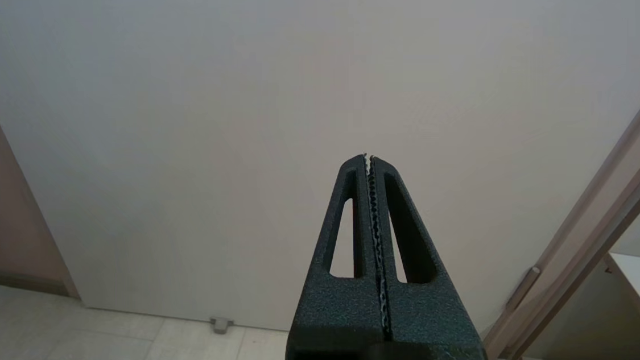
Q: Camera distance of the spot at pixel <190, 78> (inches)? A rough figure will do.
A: 20 inches
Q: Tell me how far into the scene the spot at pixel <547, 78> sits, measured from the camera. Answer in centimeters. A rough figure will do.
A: 46 centimeters
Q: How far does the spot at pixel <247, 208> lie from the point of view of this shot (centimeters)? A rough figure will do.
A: 64 centimeters
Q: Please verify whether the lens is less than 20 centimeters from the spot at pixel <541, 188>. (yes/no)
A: no
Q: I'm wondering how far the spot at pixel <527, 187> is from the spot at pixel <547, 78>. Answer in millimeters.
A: 176 millimeters
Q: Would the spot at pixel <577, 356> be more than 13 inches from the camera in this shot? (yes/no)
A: yes
